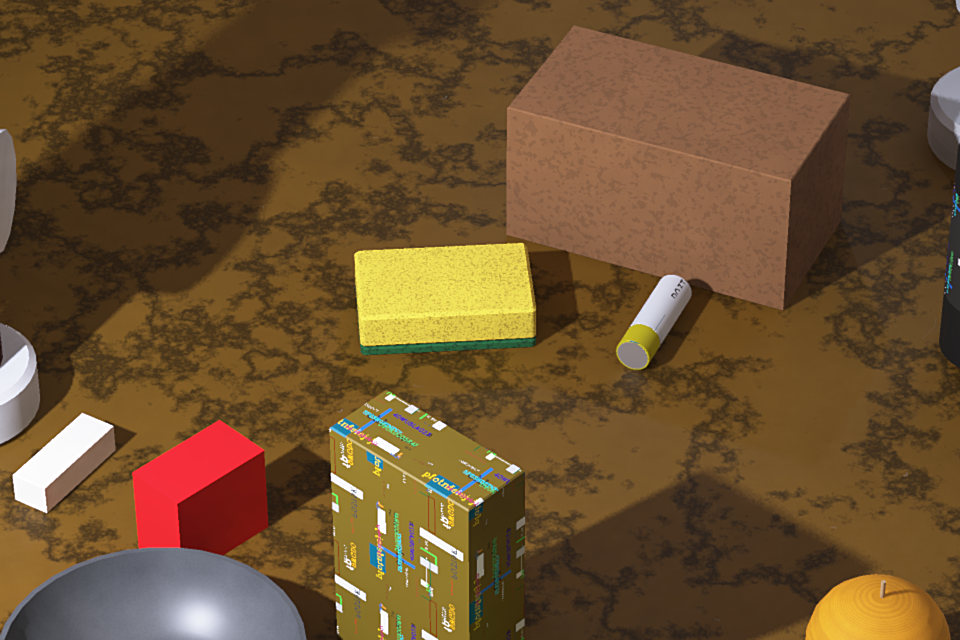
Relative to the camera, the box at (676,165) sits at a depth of 2.08 meters.
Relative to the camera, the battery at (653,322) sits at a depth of 2.07 meters.
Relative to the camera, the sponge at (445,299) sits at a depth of 2.07 meters.
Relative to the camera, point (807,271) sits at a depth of 2.13 meters.
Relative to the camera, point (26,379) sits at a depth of 2.01 meters.
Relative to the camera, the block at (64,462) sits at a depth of 1.97 meters.
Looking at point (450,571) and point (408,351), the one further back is point (408,351).
